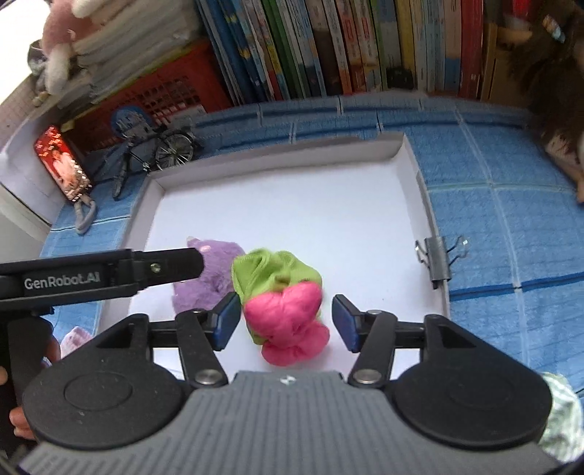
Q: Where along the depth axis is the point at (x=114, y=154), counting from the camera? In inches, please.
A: 16.4 in
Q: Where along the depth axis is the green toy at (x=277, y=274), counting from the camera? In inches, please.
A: 5.6 in
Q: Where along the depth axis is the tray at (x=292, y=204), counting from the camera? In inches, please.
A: 10.4 in
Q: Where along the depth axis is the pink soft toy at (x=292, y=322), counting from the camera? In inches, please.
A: 4.9 in
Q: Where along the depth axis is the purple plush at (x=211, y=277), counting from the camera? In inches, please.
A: 8.2 in
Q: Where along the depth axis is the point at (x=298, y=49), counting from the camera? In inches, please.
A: 12.0 in
